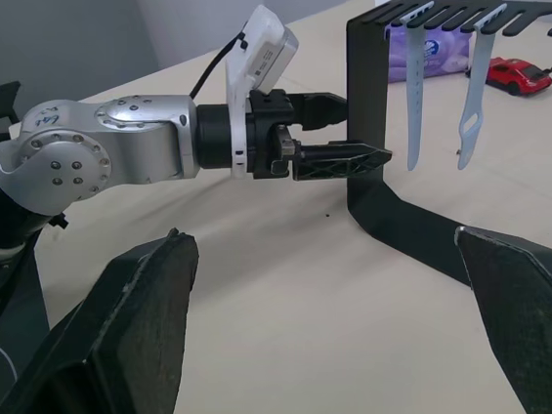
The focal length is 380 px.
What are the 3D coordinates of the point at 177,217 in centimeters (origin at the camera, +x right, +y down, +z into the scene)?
(-9.3, 1.0, 36.5)

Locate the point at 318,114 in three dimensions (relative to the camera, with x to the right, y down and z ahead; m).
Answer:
(0.036, -0.079, 0.326)

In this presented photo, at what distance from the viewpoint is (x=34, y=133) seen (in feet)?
0.730

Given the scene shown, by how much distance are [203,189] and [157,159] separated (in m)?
0.137

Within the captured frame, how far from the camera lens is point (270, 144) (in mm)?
258

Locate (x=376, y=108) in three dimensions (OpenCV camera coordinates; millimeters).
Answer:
(72, -71, 273)

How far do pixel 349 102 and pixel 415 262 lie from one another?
12.9 centimetres

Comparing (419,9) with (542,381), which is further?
(419,9)

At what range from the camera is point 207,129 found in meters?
0.256

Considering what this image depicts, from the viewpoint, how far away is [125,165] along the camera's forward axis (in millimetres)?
253

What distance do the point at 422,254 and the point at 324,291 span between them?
80mm

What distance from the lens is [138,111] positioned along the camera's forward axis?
245 millimetres

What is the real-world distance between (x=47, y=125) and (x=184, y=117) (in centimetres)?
8.0

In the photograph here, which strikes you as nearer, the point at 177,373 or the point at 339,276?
the point at 177,373

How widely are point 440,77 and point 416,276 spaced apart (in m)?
0.356

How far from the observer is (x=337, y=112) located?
1.071 feet

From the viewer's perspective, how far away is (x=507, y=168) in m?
0.346

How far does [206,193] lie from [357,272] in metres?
0.175

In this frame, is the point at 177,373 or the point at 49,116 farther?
the point at 49,116

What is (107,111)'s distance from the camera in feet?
0.802

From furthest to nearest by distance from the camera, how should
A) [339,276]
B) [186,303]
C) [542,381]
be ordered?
[339,276]
[186,303]
[542,381]

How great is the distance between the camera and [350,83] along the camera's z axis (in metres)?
0.250

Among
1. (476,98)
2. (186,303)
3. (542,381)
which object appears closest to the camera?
(542,381)
